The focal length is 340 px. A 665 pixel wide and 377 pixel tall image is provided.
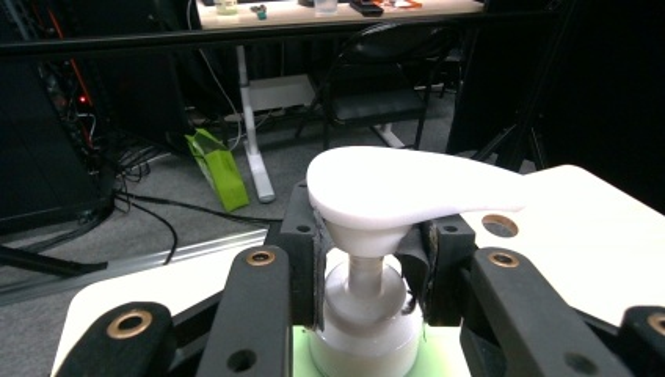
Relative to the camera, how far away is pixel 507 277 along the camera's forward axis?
0.066 m

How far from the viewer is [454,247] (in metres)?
0.081

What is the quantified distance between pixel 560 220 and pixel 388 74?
109.6cm

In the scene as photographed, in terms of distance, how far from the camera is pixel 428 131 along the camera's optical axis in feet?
6.484

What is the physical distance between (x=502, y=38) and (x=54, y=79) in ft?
5.771

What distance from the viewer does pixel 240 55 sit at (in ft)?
4.613

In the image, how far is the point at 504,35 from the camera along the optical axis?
1174 millimetres

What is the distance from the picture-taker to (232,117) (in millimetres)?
1996

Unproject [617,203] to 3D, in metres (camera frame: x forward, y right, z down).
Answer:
(0.533, 0.450, 0.023)

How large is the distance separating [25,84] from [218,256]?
1096 mm

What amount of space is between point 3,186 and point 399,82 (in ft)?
4.964

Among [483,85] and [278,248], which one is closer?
[278,248]

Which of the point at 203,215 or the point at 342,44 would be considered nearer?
the point at 342,44

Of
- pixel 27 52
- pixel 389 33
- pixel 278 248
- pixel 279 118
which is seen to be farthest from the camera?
pixel 279 118

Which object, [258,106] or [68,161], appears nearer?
[68,161]

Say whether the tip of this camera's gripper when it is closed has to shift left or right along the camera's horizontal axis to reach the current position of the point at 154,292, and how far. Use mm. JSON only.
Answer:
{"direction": "left", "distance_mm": 217}

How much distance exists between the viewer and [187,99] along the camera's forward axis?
1.905 m

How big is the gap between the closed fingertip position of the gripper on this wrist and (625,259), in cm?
50.6

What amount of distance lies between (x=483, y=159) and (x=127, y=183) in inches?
64.07

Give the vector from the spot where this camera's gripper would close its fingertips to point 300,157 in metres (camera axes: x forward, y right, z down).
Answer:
(1.640, -0.174, -0.167)

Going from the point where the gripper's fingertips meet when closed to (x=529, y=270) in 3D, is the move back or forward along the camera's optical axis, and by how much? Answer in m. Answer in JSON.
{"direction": "back", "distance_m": 0.046}

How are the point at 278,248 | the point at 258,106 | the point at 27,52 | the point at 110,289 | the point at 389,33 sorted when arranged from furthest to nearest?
the point at 258,106 > the point at 389,33 > the point at 27,52 > the point at 110,289 > the point at 278,248

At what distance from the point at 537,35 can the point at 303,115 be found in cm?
126.1

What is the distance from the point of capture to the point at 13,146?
3.704 feet

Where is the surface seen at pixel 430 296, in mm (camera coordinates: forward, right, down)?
(85, 25, 27)

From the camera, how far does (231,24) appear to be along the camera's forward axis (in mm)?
981

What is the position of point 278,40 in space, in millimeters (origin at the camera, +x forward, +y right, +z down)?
(917, -146, -401)
